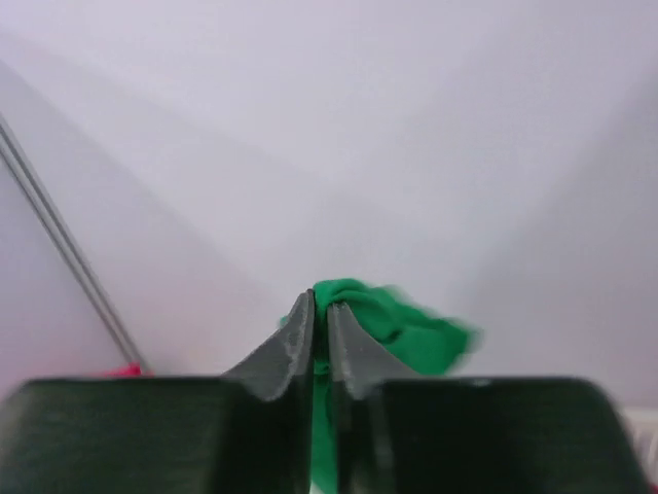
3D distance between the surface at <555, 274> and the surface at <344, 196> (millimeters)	294
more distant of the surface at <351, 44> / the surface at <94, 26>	surface at <94, 26>
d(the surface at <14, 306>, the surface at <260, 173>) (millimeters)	593
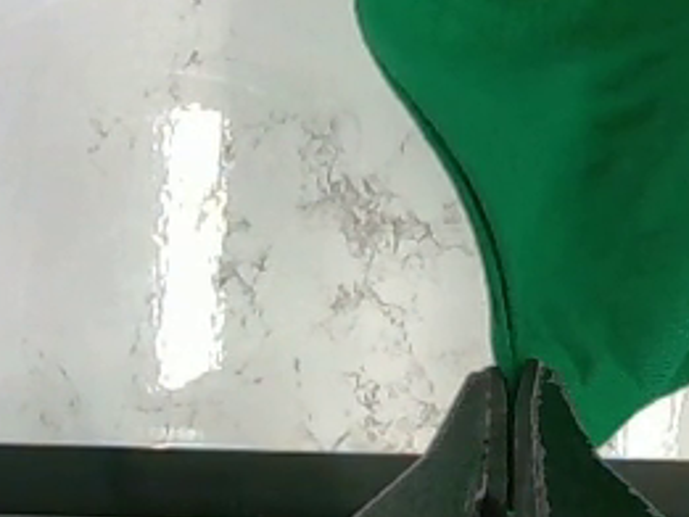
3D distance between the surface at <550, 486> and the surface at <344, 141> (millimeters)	236
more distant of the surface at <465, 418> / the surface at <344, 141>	surface at <344, 141>
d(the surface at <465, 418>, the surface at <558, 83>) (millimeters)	194
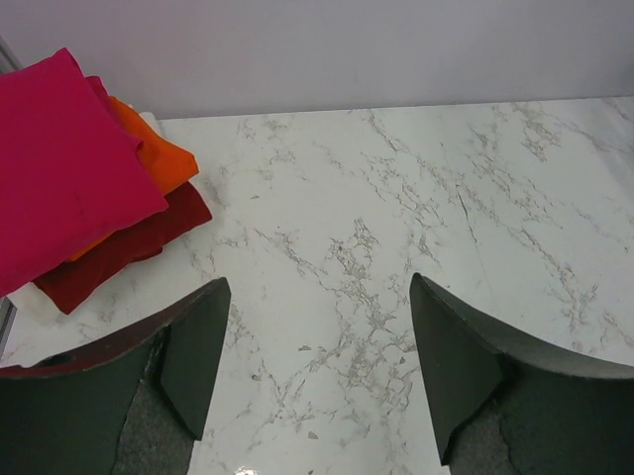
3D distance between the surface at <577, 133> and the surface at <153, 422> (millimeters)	743
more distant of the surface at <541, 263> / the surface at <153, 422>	surface at <541, 263>
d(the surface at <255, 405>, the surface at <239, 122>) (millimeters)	433
